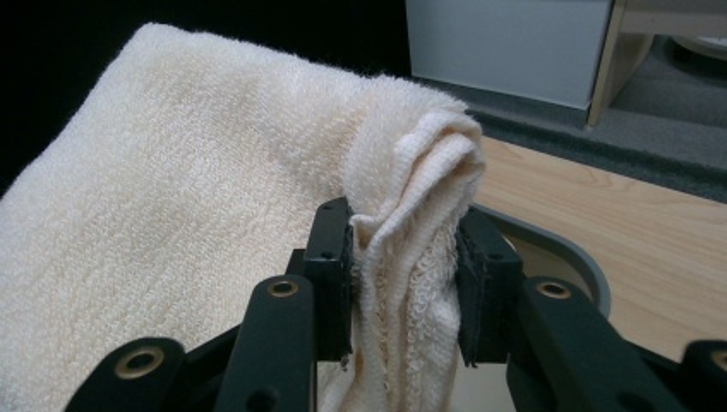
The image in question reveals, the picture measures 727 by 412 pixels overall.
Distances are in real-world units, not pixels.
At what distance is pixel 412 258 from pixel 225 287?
72mm

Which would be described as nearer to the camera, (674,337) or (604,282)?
(604,282)

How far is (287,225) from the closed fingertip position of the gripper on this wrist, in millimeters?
36

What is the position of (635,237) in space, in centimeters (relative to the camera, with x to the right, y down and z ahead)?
(21.4, 2.5, 29.0)

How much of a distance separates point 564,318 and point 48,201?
0.544ft

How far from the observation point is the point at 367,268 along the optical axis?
85mm

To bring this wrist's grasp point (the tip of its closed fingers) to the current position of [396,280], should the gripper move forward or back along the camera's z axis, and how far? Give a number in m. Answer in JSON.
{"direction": "back", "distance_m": 0.027}

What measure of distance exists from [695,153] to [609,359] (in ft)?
4.68

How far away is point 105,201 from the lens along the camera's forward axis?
0.13 metres

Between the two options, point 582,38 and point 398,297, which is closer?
point 398,297

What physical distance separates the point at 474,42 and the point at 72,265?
142.4cm

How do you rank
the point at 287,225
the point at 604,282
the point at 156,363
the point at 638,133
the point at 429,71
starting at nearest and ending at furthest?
1. the point at 156,363
2. the point at 287,225
3. the point at 604,282
4. the point at 638,133
5. the point at 429,71

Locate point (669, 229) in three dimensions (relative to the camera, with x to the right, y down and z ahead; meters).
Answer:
(0.240, 0.018, 0.289)

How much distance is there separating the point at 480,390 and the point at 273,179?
0.636 feet

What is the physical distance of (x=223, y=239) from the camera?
0.427 ft

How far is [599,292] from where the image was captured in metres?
0.17

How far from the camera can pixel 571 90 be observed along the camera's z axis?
124.1cm

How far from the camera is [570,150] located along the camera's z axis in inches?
48.50

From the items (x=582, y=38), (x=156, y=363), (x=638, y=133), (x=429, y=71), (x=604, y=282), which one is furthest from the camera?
(x=429, y=71)

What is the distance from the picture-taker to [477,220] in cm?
9.0

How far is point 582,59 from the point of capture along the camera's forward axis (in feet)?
3.80

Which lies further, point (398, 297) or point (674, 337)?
point (674, 337)

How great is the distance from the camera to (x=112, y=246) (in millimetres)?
133

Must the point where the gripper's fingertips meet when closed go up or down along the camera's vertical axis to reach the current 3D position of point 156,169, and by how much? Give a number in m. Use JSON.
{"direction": "up", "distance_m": 0.020}

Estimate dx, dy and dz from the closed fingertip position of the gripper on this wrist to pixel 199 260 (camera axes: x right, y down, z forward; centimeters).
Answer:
(-6.6, 1.3, 1.8)

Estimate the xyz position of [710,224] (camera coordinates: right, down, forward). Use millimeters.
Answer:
(268, 14, 285)

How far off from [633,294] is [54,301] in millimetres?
325
